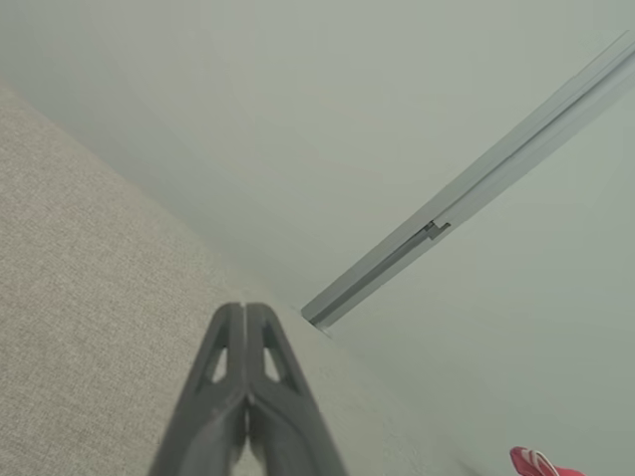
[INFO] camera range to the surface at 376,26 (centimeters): 63.3
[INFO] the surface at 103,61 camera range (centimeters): 60.0
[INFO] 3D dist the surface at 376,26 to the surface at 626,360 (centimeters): 71.0
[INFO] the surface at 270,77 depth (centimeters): 64.1
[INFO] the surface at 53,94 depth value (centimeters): 60.2
